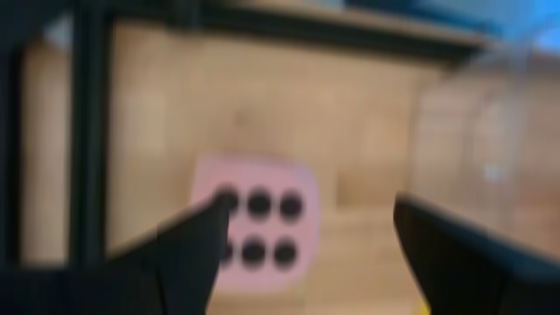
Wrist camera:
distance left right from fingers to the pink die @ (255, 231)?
The off-center distance of the pink die @ (255, 231) from the gripper centerline is 34 mm left.
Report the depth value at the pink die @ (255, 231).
The pink die @ (255, 231) has a depth from the camera of 246 mm.
